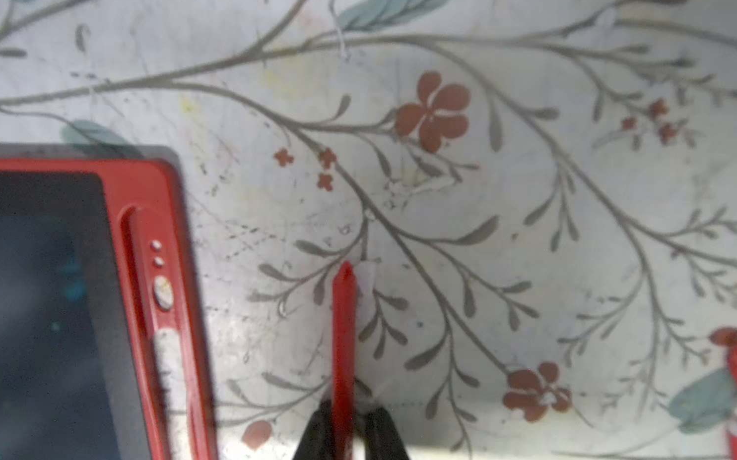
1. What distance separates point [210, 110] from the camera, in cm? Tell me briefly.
From where the picture was taken, point [210, 110] is about 7.3 cm away.
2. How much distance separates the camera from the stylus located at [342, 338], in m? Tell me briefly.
The depth of the stylus located at [342, 338] is 0.085 m.
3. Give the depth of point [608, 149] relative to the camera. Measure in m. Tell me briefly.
Point [608, 149] has a depth from the camera of 0.078 m.
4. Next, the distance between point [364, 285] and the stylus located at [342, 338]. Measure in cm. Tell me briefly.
The 3D distance between point [364, 285] and the stylus located at [342, 338] comes to 1.4 cm.
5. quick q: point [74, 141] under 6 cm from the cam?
Nope
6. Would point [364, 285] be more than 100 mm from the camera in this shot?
Nope
